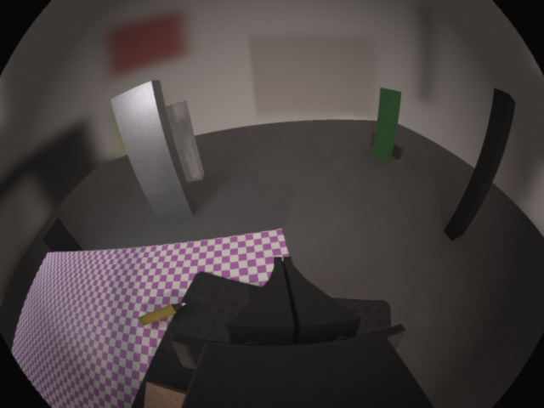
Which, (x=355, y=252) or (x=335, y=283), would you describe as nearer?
(x=335, y=283)

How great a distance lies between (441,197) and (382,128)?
3.883ft

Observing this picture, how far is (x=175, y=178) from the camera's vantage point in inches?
53.50

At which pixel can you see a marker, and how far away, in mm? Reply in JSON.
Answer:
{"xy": [160, 314], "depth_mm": 251}

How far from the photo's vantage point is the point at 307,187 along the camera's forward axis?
1870mm

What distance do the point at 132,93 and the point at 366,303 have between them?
63.49 inches

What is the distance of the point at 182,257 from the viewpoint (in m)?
0.379

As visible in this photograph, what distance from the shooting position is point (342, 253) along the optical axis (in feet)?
3.936

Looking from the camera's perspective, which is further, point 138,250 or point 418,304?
point 418,304

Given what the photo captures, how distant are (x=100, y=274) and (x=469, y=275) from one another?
2.105 m

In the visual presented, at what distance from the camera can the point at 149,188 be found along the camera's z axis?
1.361m

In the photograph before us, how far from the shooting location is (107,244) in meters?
1.366

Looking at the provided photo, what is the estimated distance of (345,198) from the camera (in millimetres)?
1682

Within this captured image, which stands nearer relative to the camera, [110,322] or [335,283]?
[110,322]

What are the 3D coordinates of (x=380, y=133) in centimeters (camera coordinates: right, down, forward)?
(149.9, -97.0, 215.8)

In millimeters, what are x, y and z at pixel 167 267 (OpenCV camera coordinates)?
(-235, 142, 356)

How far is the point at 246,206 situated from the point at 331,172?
3.519 ft

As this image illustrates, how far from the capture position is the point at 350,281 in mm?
1022
